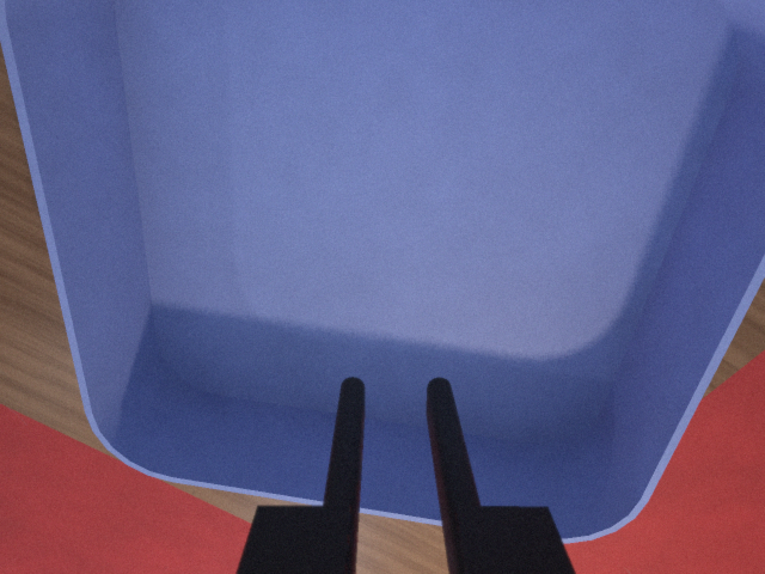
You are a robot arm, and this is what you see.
To point right at the bin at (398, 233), I need to shift 4 mm to the right and 18 mm up.
To be level with the bin, the gripper must still advance 124 mm.
Along the gripper's pointing direction, the point at (77, 475) lies ahead of the fingertips by 185 mm.
I need to move sideways to line up with the point at (77, 475), and the move is 220 mm to the left.
To line the gripper up with the point at (628, 516), it should move 109 mm to the right and 102 mm down.
Along the tool axis, the point at (628, 516) sits beyond the tool tip by 70 mm.
